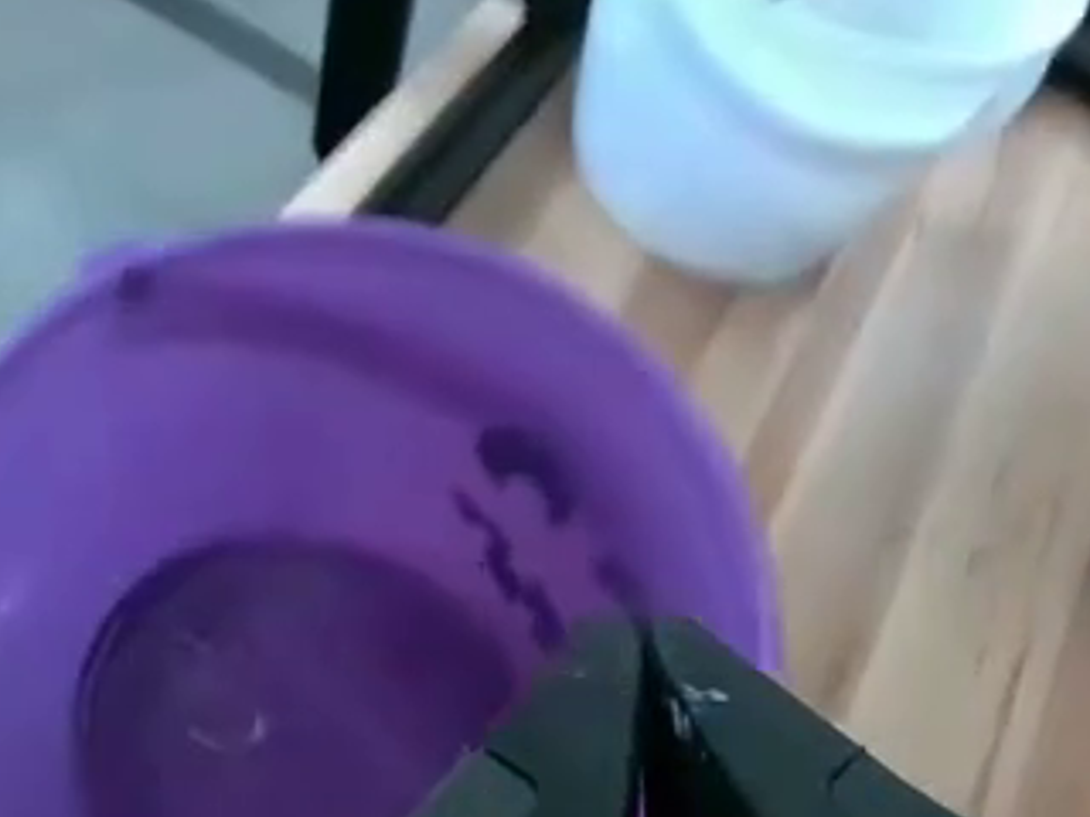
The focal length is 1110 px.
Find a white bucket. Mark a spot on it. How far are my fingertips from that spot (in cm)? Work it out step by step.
Where the fingertips would meet: pixel (648, 669), depth ≈ 11.0 cm
White bucket: pixel (768, 114), depth ≈ 30.3 cm
Forward = object depth - fingertip depth = 30.3 - 11.0 = 19.3 cm
Right of the fingertips ≈ 5.1 cm
Down from the fingertips ≈ -11.9 cm
Total distance = √(forward² + right² + down²) = √(19.3² + 5.1² + (-11.9)²) = 23.2 cm
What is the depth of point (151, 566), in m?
0.263
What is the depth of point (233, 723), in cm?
27.1
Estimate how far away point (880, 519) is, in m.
0.356
